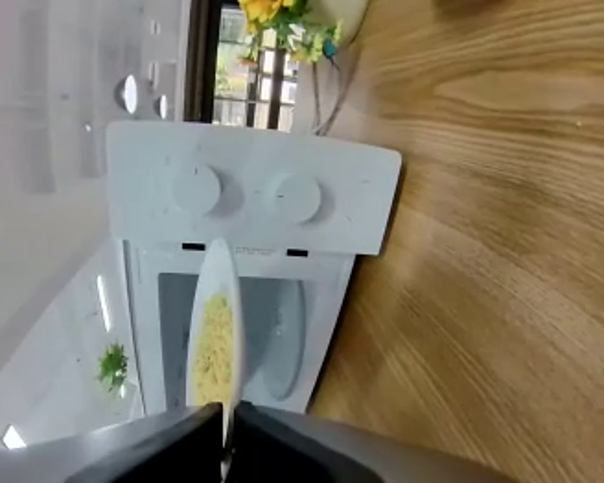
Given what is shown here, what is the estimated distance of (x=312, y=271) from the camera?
0.289 meters

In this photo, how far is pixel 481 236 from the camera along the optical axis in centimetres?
17.9

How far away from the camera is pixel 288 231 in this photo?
230 millimetres

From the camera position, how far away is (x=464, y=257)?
191 millimetres

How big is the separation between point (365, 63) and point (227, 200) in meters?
0.258

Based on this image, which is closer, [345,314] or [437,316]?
[437,316]

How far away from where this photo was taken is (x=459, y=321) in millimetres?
188

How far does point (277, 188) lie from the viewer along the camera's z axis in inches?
7.96

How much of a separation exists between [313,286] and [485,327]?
7.05 inches

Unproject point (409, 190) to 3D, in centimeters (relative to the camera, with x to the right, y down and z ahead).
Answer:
(9.7, -4.5, 25.2)

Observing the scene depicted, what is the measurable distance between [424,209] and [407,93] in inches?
4.44

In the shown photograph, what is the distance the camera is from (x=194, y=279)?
0.891 feet

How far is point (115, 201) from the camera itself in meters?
0.180

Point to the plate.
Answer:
[212, 325]

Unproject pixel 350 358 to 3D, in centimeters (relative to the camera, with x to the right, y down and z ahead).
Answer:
(6.2, 13.7, 31.9)

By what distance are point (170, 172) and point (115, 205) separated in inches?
2.06

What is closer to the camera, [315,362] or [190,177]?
[190,177]

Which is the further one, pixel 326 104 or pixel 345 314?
pixel 326 104
